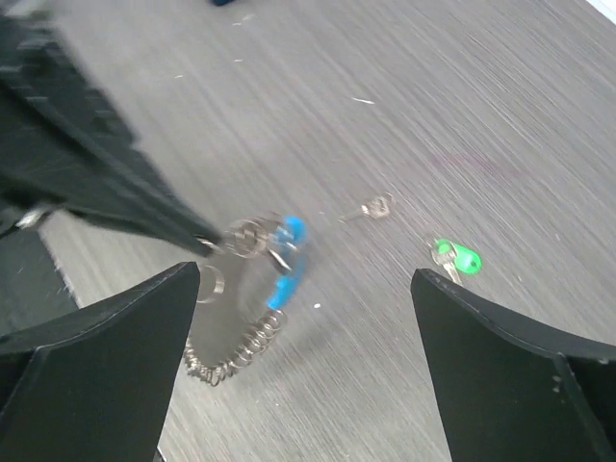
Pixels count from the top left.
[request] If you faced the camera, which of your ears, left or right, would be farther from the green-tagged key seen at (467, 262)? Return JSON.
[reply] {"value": "right"}
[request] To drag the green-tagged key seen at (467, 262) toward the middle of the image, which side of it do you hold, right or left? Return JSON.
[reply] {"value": "left"}
